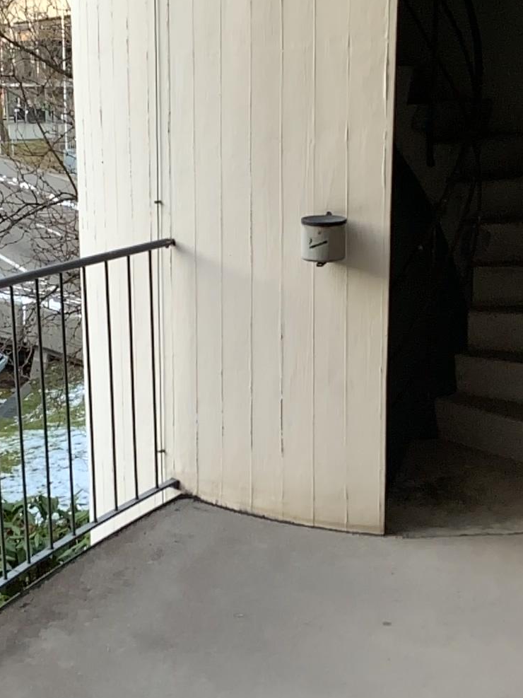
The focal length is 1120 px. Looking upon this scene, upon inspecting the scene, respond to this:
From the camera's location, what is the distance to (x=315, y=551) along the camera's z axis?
395cm

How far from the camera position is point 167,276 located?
431 cm

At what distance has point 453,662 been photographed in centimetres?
323

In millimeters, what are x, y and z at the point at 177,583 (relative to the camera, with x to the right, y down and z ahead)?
(-273, 759, 3674)

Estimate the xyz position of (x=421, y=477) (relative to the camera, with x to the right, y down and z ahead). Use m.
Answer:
(0.66, 0.53, 4.71)

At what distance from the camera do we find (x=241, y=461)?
4251 mm

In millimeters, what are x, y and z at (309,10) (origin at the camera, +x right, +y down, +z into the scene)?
(165, -1140, 3761)

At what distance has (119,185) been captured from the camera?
438cm

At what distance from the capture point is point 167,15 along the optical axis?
4.06 metres

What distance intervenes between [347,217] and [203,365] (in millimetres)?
816

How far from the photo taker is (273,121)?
390cm

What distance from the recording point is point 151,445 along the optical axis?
4.65m

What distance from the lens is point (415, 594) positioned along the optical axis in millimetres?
3642
